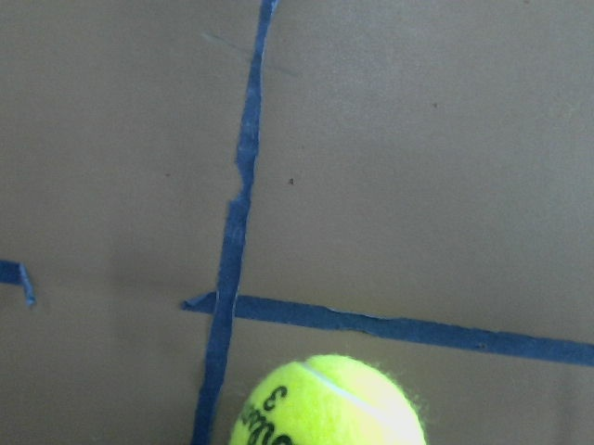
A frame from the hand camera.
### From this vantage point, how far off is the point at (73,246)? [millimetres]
191 millimetres

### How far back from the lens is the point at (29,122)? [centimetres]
19.5 centimetres

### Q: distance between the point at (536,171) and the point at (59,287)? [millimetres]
220 millimetres

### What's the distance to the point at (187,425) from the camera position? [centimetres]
18.6 centimetres

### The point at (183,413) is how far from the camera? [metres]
0.186 metres

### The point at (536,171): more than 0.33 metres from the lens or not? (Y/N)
N

